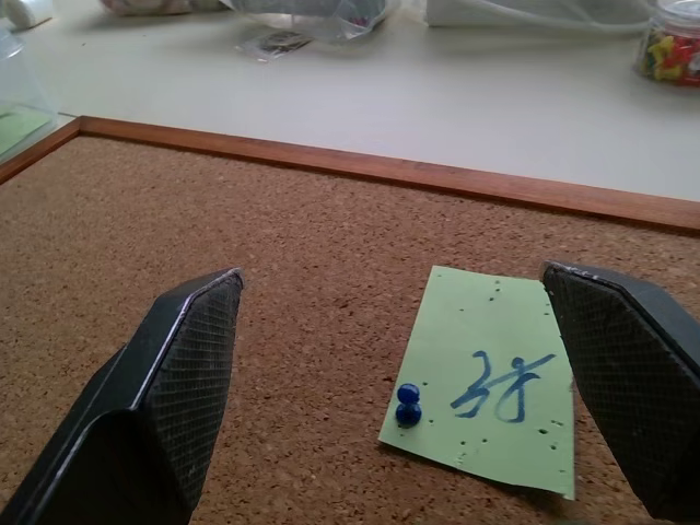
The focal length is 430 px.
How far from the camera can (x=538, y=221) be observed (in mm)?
178

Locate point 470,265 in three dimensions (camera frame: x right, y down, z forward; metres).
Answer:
(0.048, 0.001, 0.166)

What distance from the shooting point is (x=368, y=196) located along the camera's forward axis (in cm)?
20.4

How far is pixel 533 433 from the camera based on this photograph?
11.9 centimetres

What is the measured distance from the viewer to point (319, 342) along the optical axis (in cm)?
15.1

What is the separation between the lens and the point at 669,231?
0.164 m

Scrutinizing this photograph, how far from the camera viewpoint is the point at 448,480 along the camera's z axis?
115mm

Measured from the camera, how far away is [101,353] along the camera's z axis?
0.159 metres

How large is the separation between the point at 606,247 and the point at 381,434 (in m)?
0.112

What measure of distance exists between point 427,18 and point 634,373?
304 mm

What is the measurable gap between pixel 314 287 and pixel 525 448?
0.090 metres

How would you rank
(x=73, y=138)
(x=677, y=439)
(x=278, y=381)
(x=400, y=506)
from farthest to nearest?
(x=73, y=138) → (x=278, y=381) → (x=400, y=506) → (x=677, y=439)

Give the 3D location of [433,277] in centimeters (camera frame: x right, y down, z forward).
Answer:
(3.4, 0.6, 16.4)

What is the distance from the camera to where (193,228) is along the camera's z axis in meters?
0.205

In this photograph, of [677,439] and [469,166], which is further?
[469,166]

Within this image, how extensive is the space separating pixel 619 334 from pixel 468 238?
4.17 inches

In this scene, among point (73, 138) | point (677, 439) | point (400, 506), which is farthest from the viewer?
point (73, 138)

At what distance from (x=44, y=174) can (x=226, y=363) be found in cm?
25.0

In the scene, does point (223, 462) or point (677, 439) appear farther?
point (223, 462)

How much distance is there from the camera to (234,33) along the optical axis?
380mm

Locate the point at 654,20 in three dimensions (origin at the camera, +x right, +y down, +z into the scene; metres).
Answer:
(0.161, -0.127, 0.221)

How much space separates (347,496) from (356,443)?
14 millimetres
